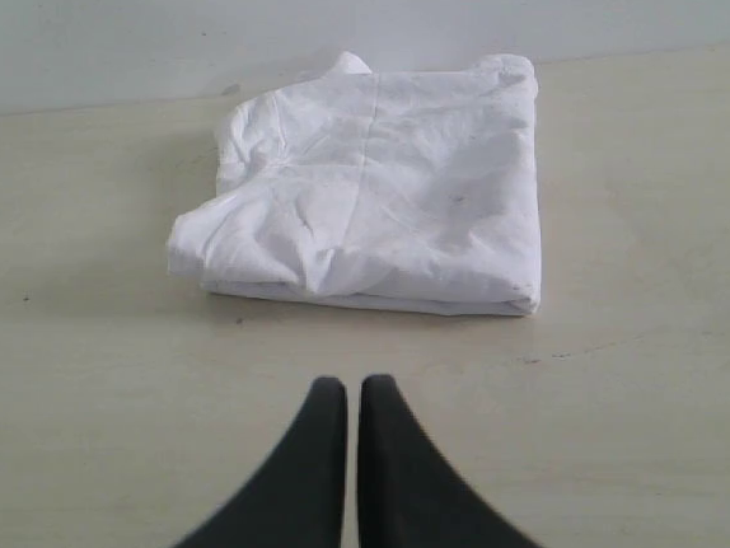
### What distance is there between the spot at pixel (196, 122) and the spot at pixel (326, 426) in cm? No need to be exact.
About 58 centimetres apart.

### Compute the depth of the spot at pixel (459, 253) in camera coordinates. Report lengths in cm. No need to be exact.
It's about 35 centimetres away.

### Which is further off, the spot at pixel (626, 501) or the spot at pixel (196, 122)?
The spot at pixel (196, 122) is deeper.

